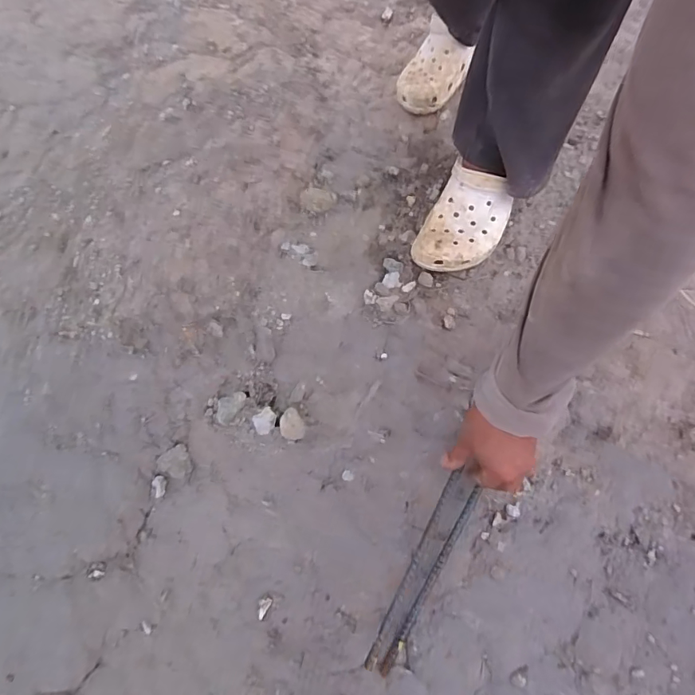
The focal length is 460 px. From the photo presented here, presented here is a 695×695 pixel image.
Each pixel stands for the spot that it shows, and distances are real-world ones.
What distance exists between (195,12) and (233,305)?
63.6cm

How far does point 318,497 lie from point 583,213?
0.44 meters

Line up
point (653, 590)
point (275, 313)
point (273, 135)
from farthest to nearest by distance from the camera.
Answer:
point (273, 135) → point (275, 313) → point (653, 590)

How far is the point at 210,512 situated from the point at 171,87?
74.7 cm

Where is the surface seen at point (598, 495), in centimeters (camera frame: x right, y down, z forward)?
(30.6, 18.0, 56.2)

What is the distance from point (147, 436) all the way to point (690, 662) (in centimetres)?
68.5

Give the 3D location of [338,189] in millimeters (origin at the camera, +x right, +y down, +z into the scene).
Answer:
(-16, -273, 795)

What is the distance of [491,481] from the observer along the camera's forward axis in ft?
1.62

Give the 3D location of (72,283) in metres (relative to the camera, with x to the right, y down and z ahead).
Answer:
(-0.421, -0.098, 0.707)

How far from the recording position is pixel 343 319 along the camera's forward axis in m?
0.70

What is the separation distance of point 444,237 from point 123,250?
49.7cm

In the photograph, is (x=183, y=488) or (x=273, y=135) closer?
(x=183, y=488)

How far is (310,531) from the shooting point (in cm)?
56.7

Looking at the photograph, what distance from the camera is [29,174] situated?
0.79m

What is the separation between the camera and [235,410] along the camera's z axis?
641 mm

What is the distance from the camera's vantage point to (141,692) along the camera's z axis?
52.0cm

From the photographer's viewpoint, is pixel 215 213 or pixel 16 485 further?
pixel 215 213

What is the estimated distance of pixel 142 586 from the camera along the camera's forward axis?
56.0cm

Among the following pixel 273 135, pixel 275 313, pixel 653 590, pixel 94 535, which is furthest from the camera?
pixel 273 135

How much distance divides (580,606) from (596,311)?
0.38 meters

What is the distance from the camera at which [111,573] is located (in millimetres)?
558

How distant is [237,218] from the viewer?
2.426 feet

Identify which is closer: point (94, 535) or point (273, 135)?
point (94, 535)
